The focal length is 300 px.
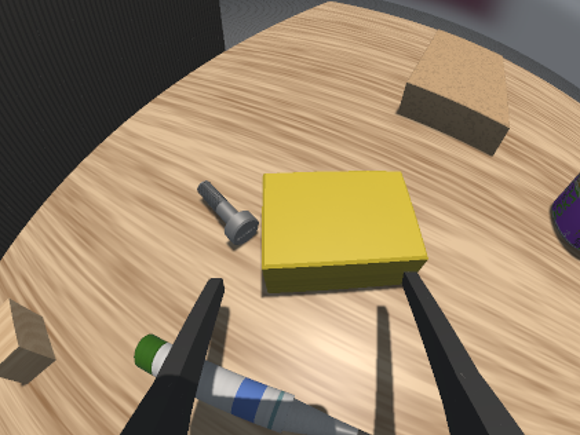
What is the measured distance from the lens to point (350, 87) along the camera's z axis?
0.879 feet

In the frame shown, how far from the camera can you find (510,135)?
237 mm

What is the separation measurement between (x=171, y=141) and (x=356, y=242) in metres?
0.17

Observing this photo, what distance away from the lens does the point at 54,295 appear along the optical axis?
15.3cm

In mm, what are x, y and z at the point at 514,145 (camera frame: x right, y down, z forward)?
(213, -75, 229)

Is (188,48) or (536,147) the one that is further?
(188,48)

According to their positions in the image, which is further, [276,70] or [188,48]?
[188,48]

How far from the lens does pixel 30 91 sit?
32.5cm

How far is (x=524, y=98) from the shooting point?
0.29 m

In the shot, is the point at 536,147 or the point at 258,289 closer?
the point at 258,289

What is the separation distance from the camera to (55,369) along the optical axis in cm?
12.6

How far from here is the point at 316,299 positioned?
152 millimetres

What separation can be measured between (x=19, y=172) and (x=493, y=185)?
0.63 m

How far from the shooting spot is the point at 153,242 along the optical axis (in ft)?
0.57

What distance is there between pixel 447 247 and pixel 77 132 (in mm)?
584

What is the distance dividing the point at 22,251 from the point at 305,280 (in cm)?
22.2

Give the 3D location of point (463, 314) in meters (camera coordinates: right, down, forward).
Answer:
(0.096, 0.053, 0.143)
